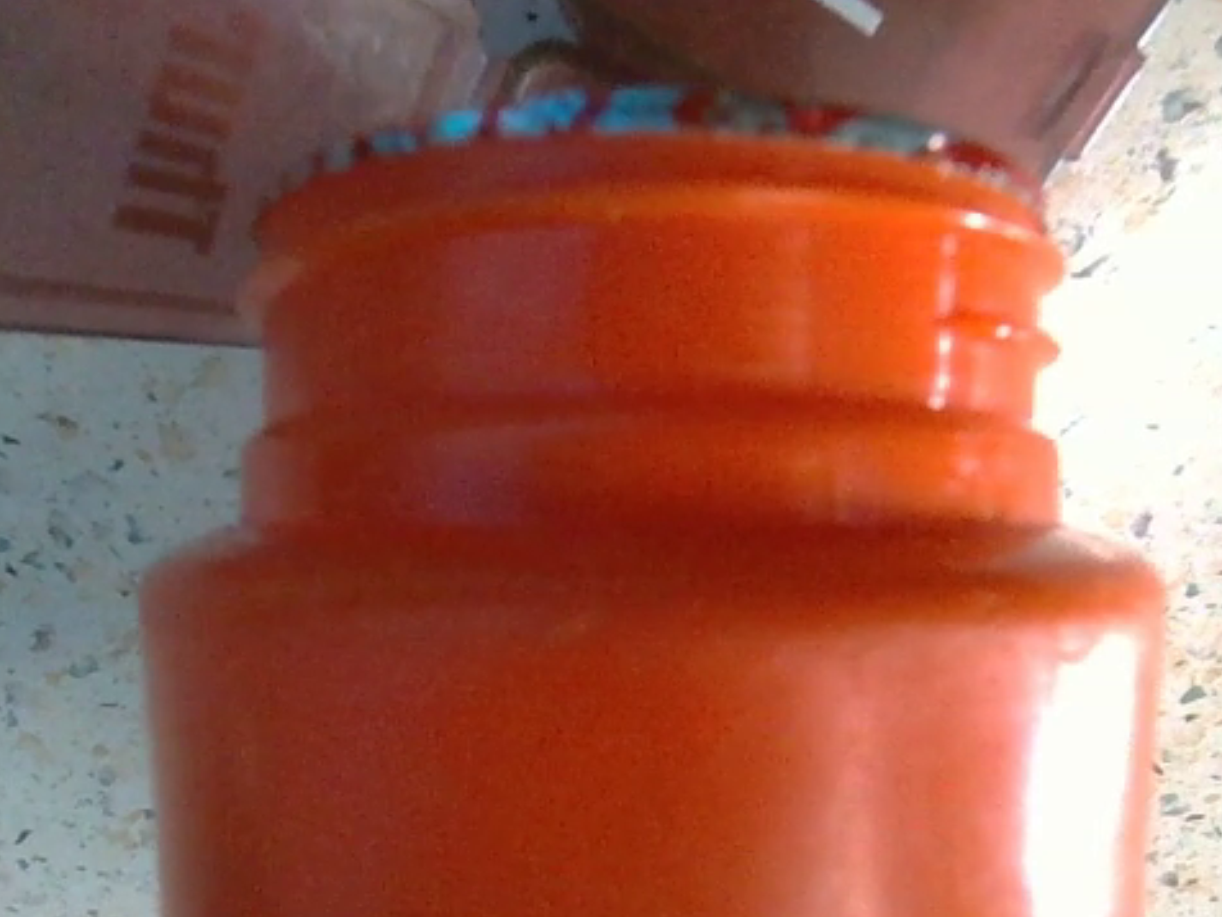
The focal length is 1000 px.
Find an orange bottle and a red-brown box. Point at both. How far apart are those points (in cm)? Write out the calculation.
Orange bottle: pixel (658, 756), depth ≈ 4.3 cm
Red-brown box: pixel (70, 168), depth ≈ 5.0 cm
Difference across the image ≈ 4.1 cm
Depth difference = 5.0 - 4.3 = 0.7 cm
Straight-line distance = √(difference across the image² + depth difference²) = √(4.1² + 0.7²) = 4.2 cm
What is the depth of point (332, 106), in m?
0.060
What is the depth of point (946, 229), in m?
0.048
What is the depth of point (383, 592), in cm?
4.4
